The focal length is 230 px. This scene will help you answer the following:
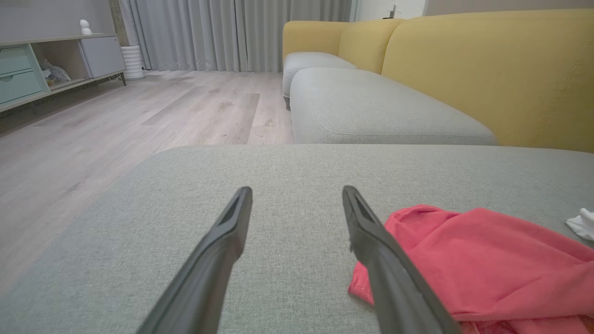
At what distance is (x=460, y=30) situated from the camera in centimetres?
85.8

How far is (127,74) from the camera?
2.541 m

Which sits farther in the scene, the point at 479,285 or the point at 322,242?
the point at 322,242

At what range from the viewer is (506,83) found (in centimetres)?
67.0

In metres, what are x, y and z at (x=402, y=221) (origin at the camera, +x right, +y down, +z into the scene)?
(0.107, 0.044, 0.228)

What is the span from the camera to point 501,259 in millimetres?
176

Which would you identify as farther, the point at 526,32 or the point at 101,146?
the point at 101,146

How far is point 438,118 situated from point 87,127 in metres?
1.928

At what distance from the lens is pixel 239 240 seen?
0.271 ft

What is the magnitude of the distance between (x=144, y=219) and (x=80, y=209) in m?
0.825

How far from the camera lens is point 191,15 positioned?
2971 mm

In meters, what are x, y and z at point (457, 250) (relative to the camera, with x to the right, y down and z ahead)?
(0.136, 0.062, 0.188)

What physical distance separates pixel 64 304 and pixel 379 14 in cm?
285.9

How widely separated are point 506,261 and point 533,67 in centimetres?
74.2

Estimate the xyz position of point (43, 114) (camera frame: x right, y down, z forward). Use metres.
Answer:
(-1.874, -0.463, 1.577)

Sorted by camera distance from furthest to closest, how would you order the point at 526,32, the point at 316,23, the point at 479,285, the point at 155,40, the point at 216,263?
the point at 155,40
the point at 316,23
the point at 526,32
the point at 479,285
the point at 216,263

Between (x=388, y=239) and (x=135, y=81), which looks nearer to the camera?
(x=388, y=239)

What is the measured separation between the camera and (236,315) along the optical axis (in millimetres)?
171

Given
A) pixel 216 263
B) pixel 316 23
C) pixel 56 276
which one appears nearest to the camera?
pixel 216 263

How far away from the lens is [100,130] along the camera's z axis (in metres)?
1.376

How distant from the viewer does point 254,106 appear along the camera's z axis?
73.85 inches
